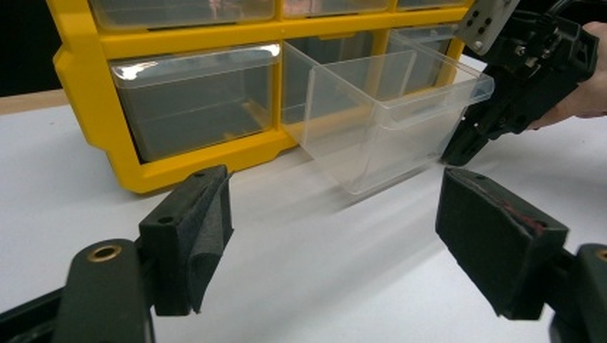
please estimate depth for pixel 162,75
Report lengths in inches.
Answer:
approx. 7.8 in
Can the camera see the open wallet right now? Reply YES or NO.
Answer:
NO
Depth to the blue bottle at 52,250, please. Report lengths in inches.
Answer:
not in view
Is pixel 57,92 in front of pixel 536,215, as seen from the camera? Reply YES or NO.
Answer:
NO
Would the drawer at 387,116 be more than 20 in from the camera in this shot? Reply YES or NO.
Answer:
NO
